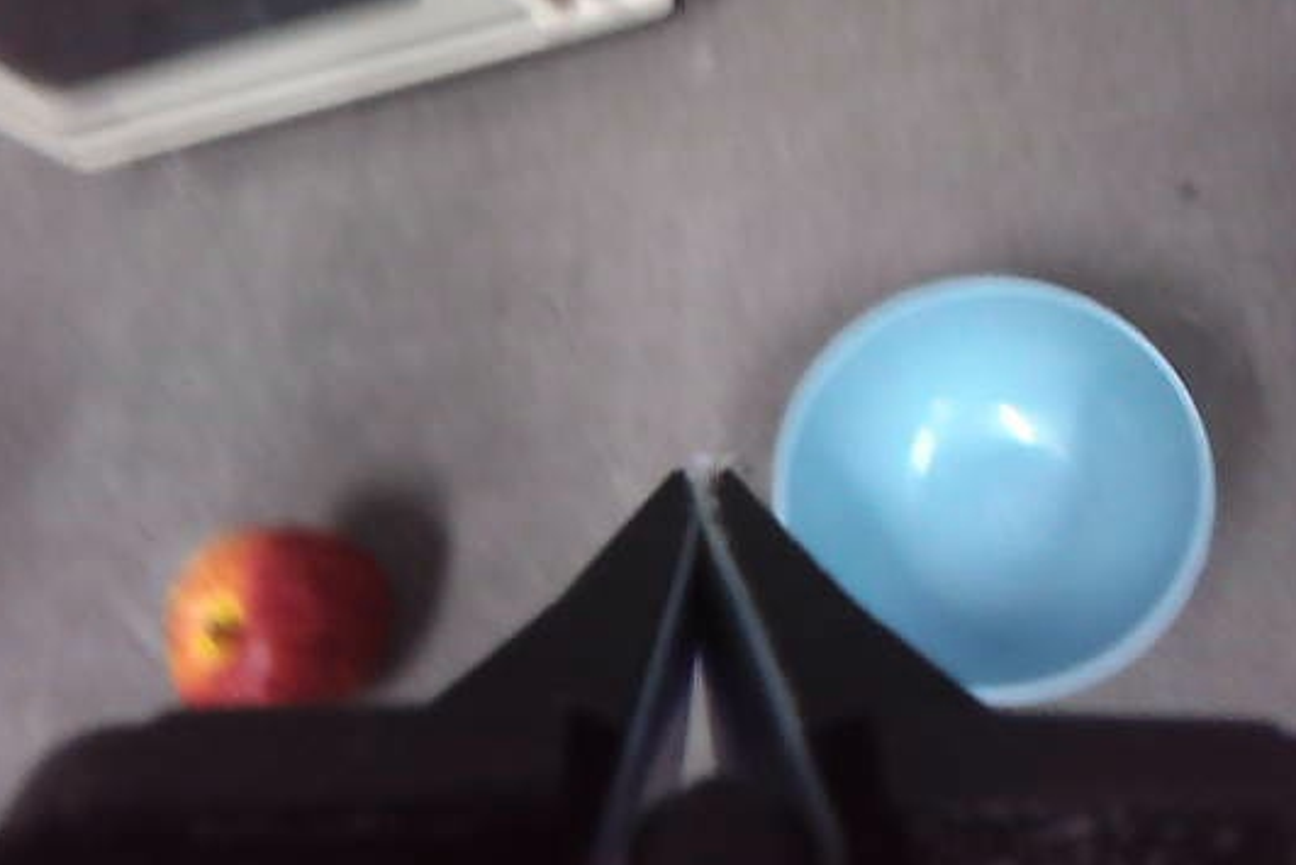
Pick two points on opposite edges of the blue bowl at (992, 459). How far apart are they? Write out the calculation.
Physical size: about 12.1 cm
Opposite edges: (835, 339), (1178, 609)
Size in the image = sqrt((1178 - 835)^2 + (609 - 339)^2) = 437 px
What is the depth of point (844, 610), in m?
0.094
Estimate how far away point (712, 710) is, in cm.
11.4
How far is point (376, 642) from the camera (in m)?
0.417
